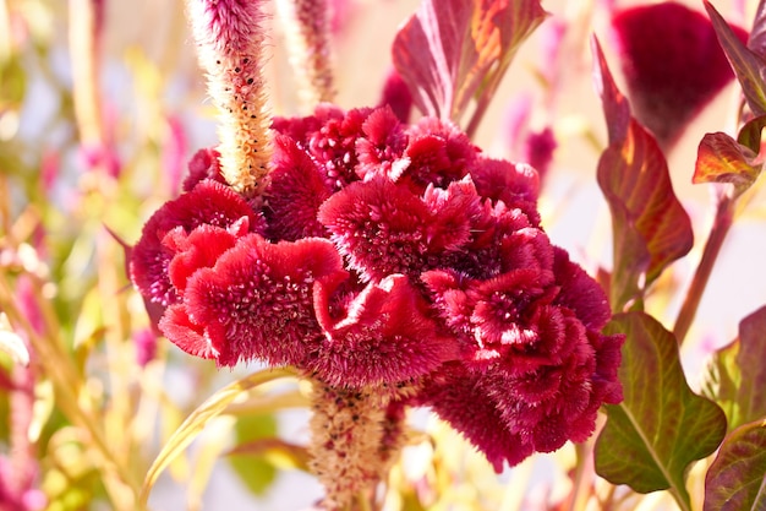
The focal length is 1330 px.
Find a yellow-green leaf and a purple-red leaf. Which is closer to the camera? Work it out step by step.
Yellow-green leaf: at (202, 420), depth ~ 27.7 cm
Purple-red leaf: at (638, 199), depth ~ 31.4 cm
Comparison: 27.7 < 31.4
Closer to the camera: yellow-green leaf
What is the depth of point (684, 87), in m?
0.319
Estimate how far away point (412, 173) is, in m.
0.252
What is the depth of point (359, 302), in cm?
23.1
